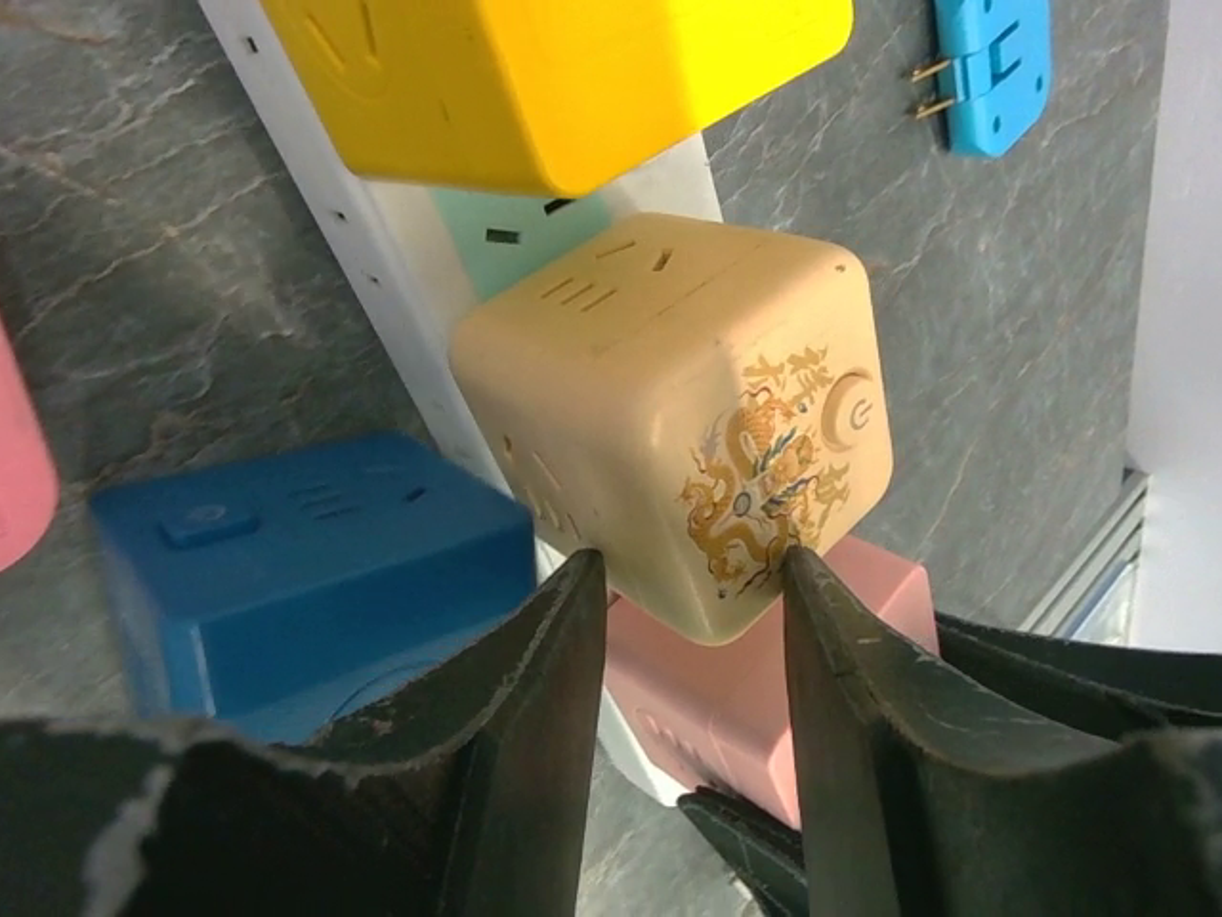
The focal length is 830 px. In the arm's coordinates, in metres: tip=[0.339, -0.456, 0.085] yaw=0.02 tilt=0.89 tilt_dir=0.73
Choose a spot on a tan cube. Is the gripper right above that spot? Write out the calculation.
Tan cube: at (667, 367)
Where the gripper would land: (689, 564)
Offset right in the picture ≈ -0.013 m
Offset up in the picture ≈ 0.040 m
Picture right, in the arm's axes = (cos(yaw), sin(yaw)) = (cos(0.02), sin(0.02)) = (1.000, 0.020)
Picture up, in the arm's axes = (-sin(yaw), cos(yaw)) = (-0.020, 1.000)
Move = offset right × picture right + offset up × picture up = -0.013 × (1.000, 0.020) + 0.040 × (-0.020, 1.000) = (-0.014, 0.040) m
Target = tip + move = (0.339, -0.456) + (-0.014, 0.040) = (0.325, -0.416) m
Distance to move = √((-0.014)² + 0.040²) = 0.042 m
Lined up (within 0.02 m)? 0.042 ≥ 0.02, so no
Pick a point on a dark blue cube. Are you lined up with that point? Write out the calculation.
Dark blue cube: at (319, 564)
Where the gripper would land: (689, 564)
Offset right in the picture ≈ -0.056 m
Offset up in the picture ≈ 0.011 m
Picture right, in the arm's axes = (cos(yaw), sin(yaw)) = (cos(0.02), sin(0.02)) = (1.000, 0.020)
Picture up, in the arm's axes = (-sin(yaw), cos(yaw)) = (-0.020, 1.000)
Move = offset right × picture right + offset up × picture up = -0.056 × (1.000, 0.020) + 0.011 × (-0.020, 1.000) = (-0.056, 0.010) m
Target = tip + move = (0.339, -0.456) + (-0.056, 0.010) = (0.283, -0.446) m
Distance to move = √((-0.056)² + 0.010²) = 0.057 m
Lined up (within 0.02 m)? 0.057 ≥ 0.02, so no
